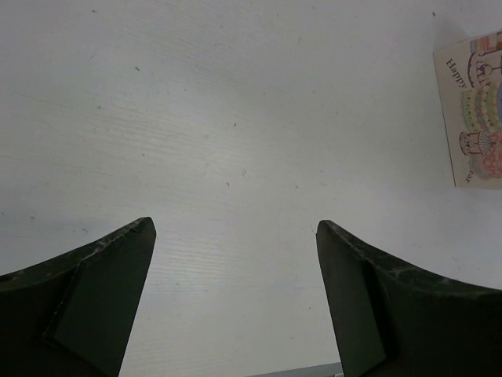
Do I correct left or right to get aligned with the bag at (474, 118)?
right
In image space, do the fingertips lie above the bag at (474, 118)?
no
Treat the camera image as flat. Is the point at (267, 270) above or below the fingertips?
below
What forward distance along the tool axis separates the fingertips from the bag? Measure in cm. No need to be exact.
27
